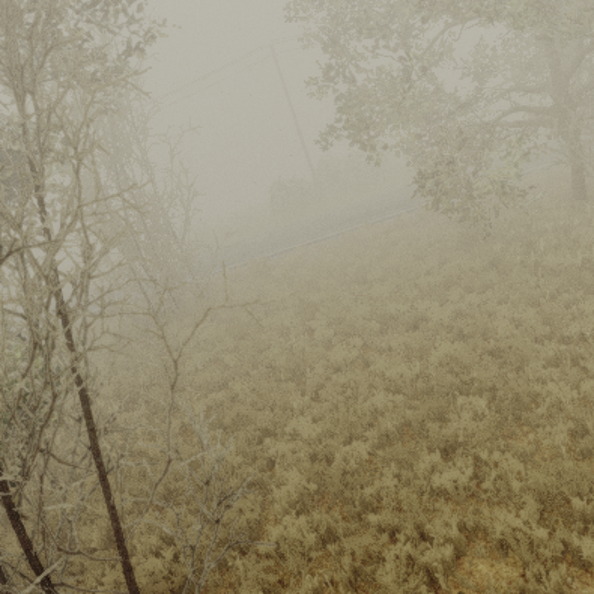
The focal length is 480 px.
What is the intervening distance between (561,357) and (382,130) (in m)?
7.49

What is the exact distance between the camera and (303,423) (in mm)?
8366

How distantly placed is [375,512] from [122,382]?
856 centimetres

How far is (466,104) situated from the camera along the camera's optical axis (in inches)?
616

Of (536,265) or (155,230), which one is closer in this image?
(536,265)

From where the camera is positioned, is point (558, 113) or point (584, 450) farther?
point (558, 113)

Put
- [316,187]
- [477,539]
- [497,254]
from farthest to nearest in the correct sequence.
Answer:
[316,187]
[497,254]
[477,539]

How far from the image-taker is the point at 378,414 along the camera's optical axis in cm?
851

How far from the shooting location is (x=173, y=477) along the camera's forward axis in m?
8.38

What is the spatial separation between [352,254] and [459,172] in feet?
18.1

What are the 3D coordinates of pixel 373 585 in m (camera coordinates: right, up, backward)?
(0.86, -3.20, -5.74)

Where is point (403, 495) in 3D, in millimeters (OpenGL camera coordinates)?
(1262, -2305, -5929)

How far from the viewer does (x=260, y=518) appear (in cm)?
697

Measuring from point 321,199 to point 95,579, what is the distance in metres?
29.4

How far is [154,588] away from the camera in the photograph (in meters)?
6.03

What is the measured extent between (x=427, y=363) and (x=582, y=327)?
2732mm

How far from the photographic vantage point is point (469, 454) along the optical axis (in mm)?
7055

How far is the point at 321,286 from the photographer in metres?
15.2

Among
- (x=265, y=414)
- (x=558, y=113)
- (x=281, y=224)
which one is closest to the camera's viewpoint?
(x=265, y=414)

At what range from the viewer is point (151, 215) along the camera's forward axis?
57.3ft

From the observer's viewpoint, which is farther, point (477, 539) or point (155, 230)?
point (155, 230)

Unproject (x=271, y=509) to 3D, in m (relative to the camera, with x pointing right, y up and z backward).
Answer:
(-0.37, -3.08, -7.44)

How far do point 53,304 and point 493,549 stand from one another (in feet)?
97.7
